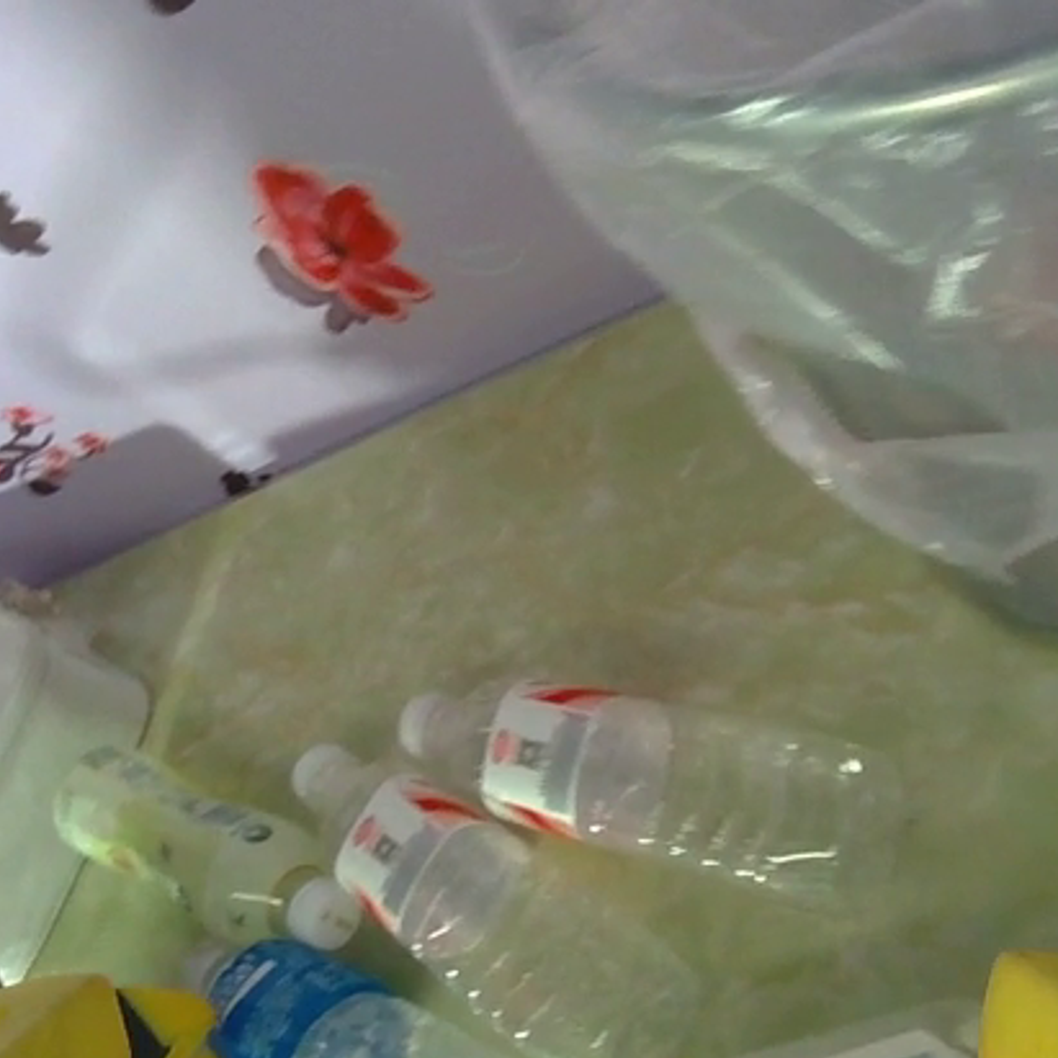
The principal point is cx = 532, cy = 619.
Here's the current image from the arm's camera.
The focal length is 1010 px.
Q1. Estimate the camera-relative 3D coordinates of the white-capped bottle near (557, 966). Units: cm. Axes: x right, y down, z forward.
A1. (1.1, 14.7, 42.5)

